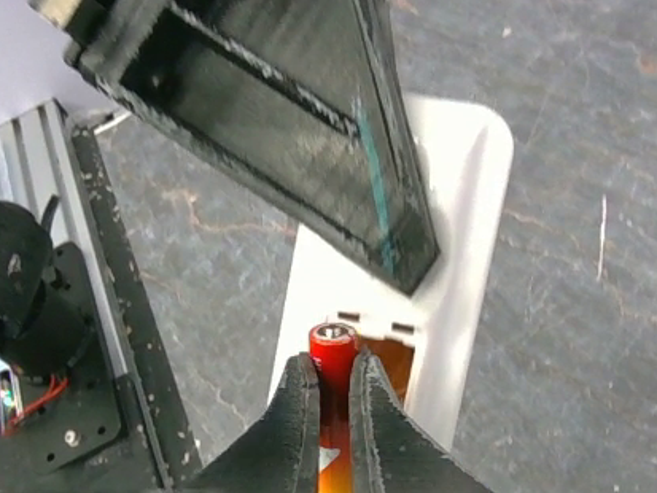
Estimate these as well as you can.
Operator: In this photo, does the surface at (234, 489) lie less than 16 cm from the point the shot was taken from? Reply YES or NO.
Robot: YES
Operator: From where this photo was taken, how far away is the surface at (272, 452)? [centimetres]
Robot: about 8.9 cm
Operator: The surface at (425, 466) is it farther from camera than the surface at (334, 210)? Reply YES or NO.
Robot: NO
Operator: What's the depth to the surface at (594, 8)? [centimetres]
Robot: about 59.8 cm
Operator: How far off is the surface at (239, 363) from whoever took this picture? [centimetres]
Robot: about 48.8 cm
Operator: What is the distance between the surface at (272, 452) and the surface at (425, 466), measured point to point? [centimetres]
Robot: about 2.0 cm
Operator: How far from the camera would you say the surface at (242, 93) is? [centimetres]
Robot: about 16.2 cm
